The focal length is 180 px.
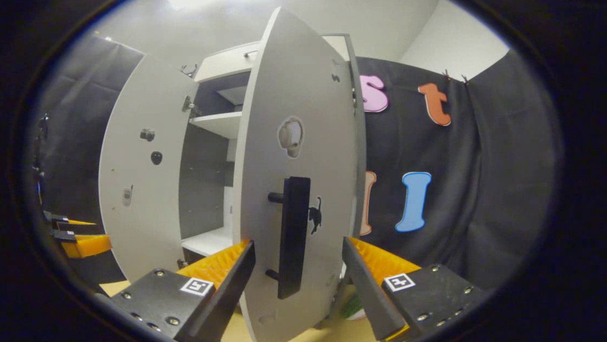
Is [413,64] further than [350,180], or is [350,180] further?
[413,64]

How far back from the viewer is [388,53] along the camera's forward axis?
166.0 centimetres

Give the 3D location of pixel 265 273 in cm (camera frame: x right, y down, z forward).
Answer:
(-4.0, 12.9, 16.1)

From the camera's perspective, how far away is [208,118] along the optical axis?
45.0 centimetres

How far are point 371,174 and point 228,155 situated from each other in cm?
59.3

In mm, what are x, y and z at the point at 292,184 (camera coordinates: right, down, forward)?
(-10, 14, 158)

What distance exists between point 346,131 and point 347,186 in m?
0.123

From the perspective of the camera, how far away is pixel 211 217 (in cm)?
57.5

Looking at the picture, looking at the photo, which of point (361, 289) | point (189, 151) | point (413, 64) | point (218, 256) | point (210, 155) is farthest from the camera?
point (413, 64)

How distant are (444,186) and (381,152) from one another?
0.389 m

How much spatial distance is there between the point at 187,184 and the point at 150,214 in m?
0.180

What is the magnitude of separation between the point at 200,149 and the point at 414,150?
2.834 feet

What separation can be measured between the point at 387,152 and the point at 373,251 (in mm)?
657

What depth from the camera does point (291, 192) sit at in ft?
0.518

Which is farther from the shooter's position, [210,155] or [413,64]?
[413,64]

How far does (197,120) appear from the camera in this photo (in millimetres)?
459

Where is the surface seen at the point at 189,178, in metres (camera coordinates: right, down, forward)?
(-0.368, 0.030, 0.482)

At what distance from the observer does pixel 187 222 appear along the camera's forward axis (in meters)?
0.463

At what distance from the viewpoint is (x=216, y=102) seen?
1.814 ft

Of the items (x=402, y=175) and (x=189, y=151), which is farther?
(x=402, y=175)

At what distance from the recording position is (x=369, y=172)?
0.680 meters

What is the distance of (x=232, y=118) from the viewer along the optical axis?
44.1cm

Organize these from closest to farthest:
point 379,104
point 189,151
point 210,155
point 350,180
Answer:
point 350,180 < point 189,151 < point 210,155 < point 379,104
